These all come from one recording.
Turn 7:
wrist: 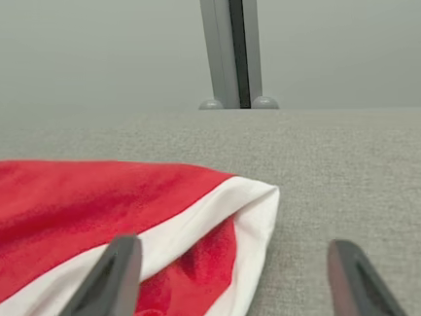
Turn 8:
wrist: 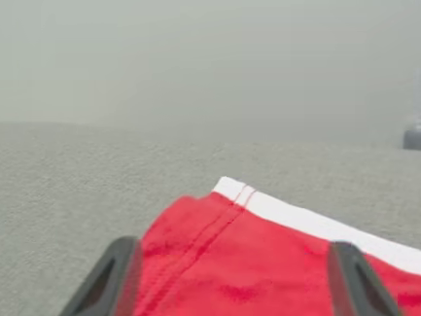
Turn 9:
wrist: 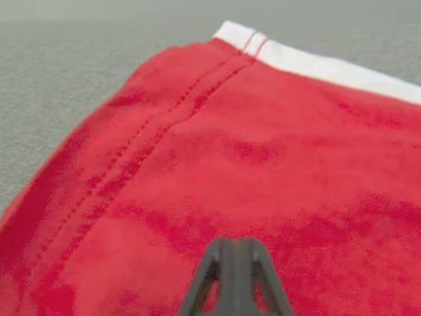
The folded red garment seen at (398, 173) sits 12.7 centimeters from the camera.
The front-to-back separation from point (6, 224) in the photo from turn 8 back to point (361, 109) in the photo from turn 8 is 29.3 centimeters.
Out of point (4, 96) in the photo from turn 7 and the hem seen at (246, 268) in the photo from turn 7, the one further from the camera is point (4, 96) in the photo from turn 7.
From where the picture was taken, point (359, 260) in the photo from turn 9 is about 11.2 centimeters away.
